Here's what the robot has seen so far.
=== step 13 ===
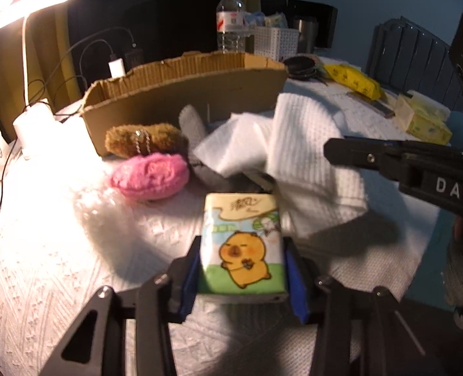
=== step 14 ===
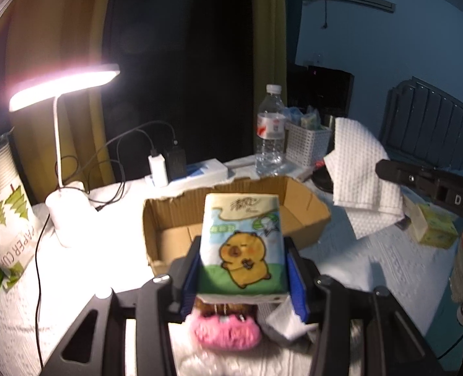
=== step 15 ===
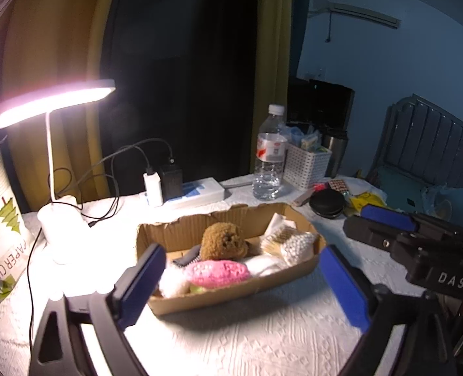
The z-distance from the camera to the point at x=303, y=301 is 24.7 cm.
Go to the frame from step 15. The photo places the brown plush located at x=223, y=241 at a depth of 26.3 cm.
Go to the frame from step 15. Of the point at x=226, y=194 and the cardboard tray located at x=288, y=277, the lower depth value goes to the cardboard tray located at x=288, y=277.
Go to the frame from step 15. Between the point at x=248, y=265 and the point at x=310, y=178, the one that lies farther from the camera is the point at x=310, y=178.
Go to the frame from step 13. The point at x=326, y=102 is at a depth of 30.4 cm.
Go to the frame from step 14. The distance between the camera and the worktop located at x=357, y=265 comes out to 25.7 cm.
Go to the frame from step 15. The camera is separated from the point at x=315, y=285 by 27.2 cm.
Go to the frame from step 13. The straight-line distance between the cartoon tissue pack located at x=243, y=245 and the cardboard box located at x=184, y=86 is 16.9 cm.
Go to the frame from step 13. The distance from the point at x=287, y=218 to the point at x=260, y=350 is 9.7 cm.
